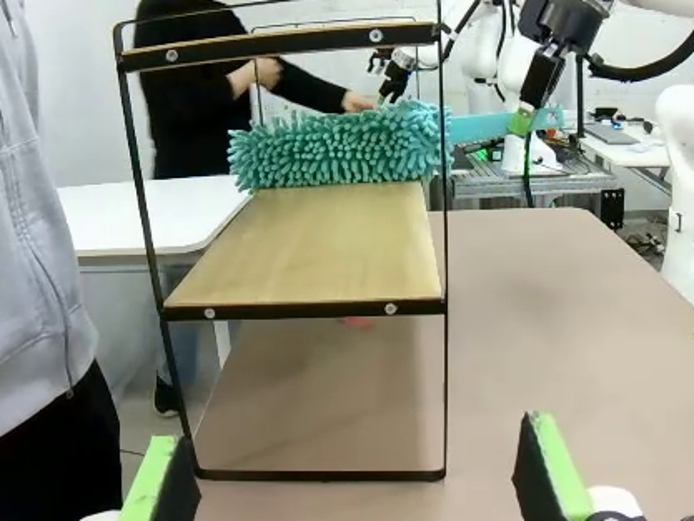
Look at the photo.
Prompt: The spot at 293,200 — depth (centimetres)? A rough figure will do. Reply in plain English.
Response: From the lens, the spot at 293,200 is about 67cm away.

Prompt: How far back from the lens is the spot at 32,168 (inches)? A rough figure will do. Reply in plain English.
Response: The estimated depth of the spot at 32,168 from the camera is 20in.

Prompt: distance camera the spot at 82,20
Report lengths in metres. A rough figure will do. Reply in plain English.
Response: The distance between the lens and the spot at 82,20 is 2.20m.

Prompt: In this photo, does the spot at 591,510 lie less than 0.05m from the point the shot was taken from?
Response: No.

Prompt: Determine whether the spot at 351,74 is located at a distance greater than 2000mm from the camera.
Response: Yes.

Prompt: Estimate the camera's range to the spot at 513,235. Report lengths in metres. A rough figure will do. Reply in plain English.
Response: From the viewpoint of this photo, the spot at 513,235 is 1.00m away.

